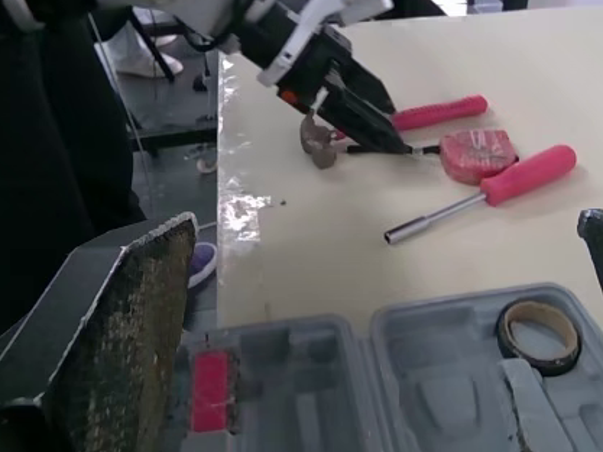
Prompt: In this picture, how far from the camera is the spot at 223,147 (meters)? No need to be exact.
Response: Approximately 0.49 meters.

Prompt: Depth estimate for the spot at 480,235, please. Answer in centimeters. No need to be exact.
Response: Approximately 38 centimeters.

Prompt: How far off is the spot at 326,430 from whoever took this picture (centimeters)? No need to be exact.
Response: Approximately 26 centimeters.

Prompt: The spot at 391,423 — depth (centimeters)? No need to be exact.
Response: Approximately 26 centimeters.

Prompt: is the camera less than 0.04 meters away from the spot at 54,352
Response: No.

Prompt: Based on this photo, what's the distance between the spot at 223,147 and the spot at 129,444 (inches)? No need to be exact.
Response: Approximately 17 inches.

